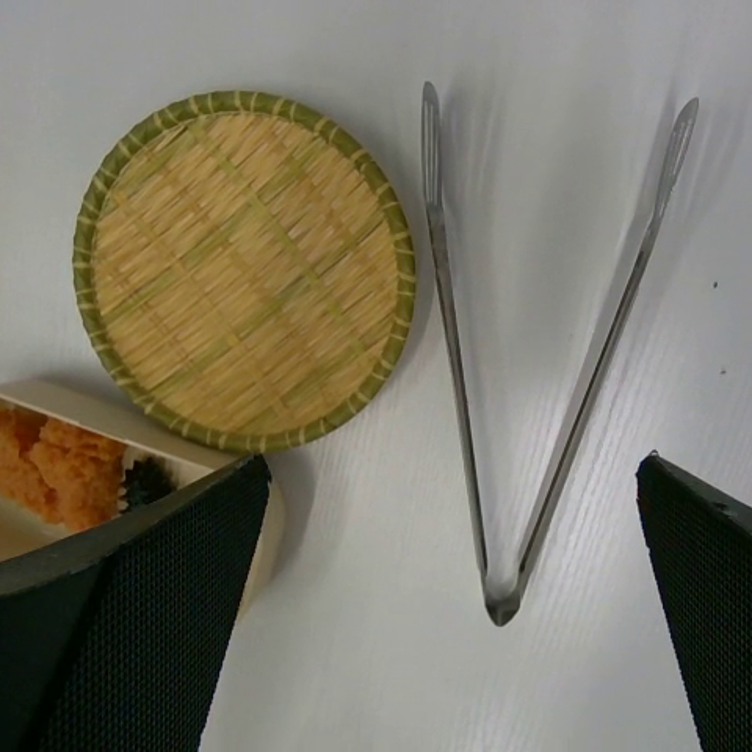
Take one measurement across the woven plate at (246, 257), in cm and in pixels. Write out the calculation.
Real span ~ 17.6 cm
Opposite edges: (74, 271), (414, 271)
Span in the image = 414 - 74 = 340 px
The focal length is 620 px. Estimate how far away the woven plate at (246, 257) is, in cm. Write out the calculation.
Distance from the camera = focal length * real span / span in the image = 620 * 17.6 / 340 = 32.1 cm
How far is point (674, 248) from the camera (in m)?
0.307
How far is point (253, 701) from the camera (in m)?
0.372
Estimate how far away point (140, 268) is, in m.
0.318
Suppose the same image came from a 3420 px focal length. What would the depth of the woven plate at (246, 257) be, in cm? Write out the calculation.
Distance from the camera = focal length * real span / span in the image = 3420 * 17.6 / 340 = 177.0 cm
